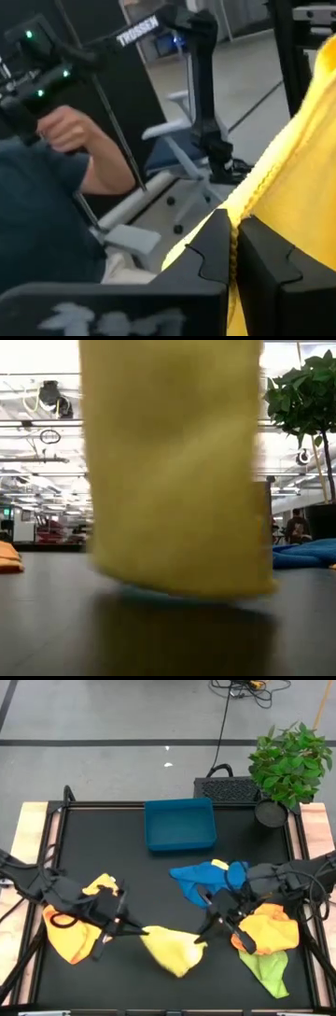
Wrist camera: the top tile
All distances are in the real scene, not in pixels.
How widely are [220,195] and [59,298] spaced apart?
2.08 m

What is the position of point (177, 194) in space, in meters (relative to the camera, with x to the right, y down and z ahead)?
(0.084, 0.211, 2.421)

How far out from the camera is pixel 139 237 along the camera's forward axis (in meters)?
1.04

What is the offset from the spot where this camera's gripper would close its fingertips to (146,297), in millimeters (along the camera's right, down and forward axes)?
(-25, -4, -72)

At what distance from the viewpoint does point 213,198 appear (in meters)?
2.12

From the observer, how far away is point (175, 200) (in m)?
2.38

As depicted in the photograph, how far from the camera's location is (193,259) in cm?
6.8

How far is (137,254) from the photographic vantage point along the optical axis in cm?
99.5

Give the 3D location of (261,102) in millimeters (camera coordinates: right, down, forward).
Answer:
(960, -662, 3008)

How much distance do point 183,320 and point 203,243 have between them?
0.04m

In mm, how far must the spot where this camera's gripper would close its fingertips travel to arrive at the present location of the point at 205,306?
74

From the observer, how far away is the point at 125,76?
1.98 m

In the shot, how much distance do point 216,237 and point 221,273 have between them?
0.061 feet

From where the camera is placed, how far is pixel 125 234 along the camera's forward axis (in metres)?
1.08

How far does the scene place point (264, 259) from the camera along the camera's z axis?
2.62 inches

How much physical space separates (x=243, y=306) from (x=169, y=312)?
0.194 ft

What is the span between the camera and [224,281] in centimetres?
5.9

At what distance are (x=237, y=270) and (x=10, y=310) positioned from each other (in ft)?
0.22

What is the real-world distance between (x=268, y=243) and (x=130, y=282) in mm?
909

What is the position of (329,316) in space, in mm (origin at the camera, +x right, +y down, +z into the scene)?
(22, 20, 38)
